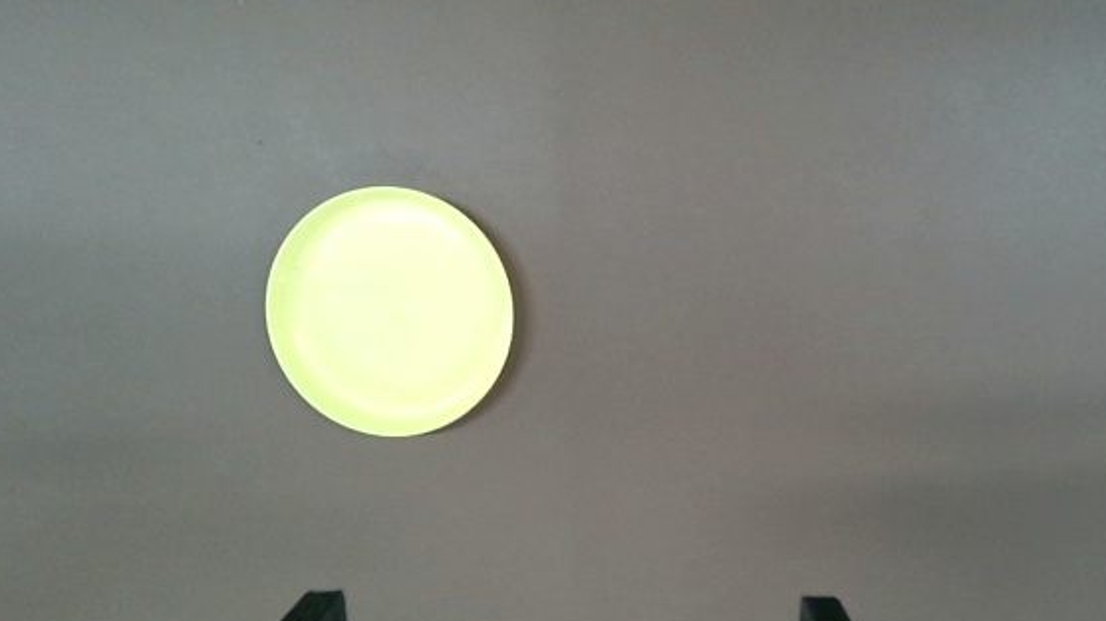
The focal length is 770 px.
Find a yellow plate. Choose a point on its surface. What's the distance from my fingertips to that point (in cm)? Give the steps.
Where the fingertips would meet: pixel (581, 616), depth ≈ 16.4 cm
Yellow plate: pixel (392, 310), depth ≈ 57.6 cm
Forward = object depth − fingertip depth = 57.6 − 16.4 = 41.2 cm
Right of the fingertips ≈ -16.9 cm
Down from the fingertips ≈ -7.9 cm
Distance = √(forward² + right² + down²) = √(41.2² + (-16.9)² + (-7.9)²) = 45.2 cm
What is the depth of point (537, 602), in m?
0.601
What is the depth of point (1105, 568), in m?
0.580
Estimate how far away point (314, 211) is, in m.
0.559
